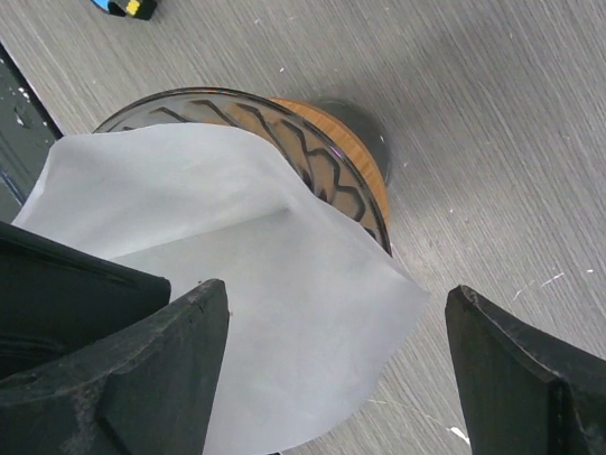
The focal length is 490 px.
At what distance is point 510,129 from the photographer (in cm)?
30.3

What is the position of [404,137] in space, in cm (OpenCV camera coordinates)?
(6.9, -6.0, 32.1)

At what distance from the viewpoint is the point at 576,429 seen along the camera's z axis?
6.3 centimetres

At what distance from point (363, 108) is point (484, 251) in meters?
0.130

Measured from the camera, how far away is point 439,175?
32.2cm

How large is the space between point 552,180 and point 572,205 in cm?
2.2

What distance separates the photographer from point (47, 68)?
371mm

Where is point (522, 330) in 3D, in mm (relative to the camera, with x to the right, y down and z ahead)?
(47, 22, 99)

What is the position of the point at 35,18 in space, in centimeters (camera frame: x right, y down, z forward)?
(-18.9, -14.9, 36.2)

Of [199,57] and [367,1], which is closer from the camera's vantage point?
[367,1]

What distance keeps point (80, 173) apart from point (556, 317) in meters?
0.317

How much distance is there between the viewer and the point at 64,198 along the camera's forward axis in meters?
0.145

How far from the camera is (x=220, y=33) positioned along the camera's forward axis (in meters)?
0.332

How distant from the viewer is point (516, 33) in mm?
287

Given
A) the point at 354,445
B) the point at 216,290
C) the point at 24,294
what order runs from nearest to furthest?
1. the point at 24,294
2. the point at 216,290
3. the point at 354,445

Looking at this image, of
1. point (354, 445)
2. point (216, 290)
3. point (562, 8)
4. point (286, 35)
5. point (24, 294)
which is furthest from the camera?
point (354, 445)

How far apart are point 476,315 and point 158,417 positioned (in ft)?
0.240

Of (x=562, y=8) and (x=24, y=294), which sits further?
(x=562, y=8)

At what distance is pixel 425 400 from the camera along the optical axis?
37.4 centimetres

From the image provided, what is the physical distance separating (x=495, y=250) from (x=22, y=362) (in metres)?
0.291

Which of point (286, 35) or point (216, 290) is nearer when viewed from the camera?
point (216, 290)

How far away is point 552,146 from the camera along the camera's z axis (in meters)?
0.299

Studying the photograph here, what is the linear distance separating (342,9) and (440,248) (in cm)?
17.2
